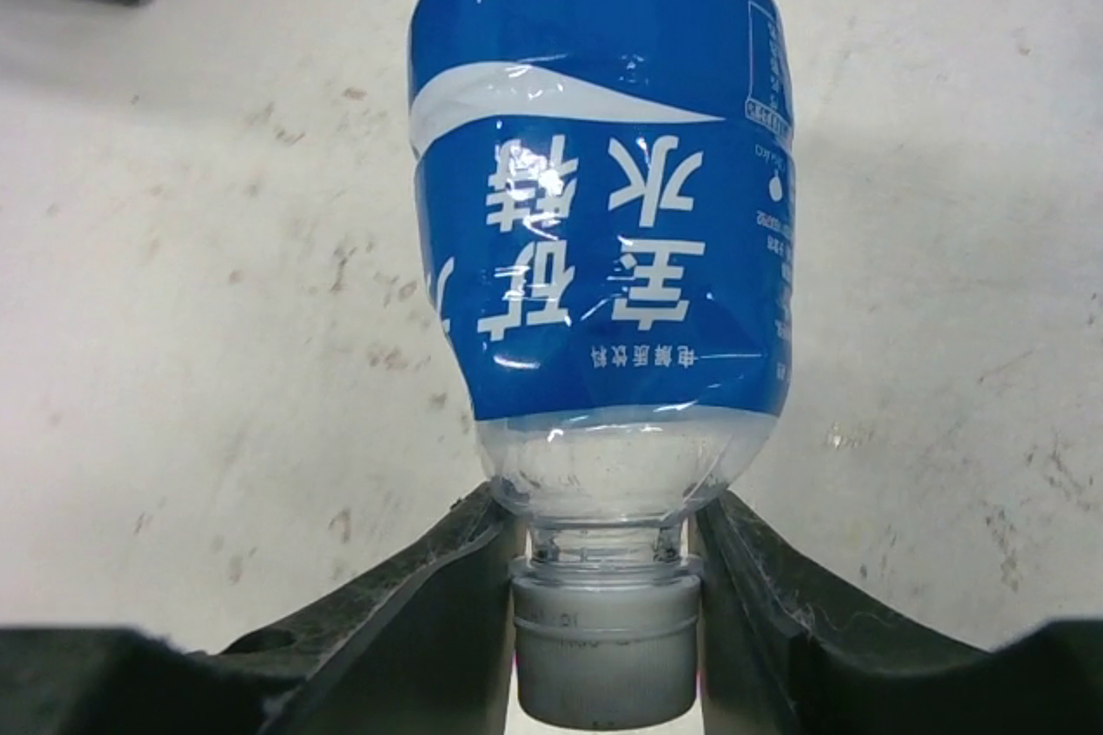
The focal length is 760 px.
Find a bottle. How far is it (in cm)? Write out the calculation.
Location: (601, 119)
Edge pixels: (457, 359), (789, 359)
Apparent size = 789 − 457 = 332 px
True size ≈ 4.8 cm
Depth = focal length × true size / apparent size = 760 × 4.8 / 332 = 11.0 cm
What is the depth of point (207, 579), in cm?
35.4
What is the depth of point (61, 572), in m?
0.38
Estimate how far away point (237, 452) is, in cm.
36.0
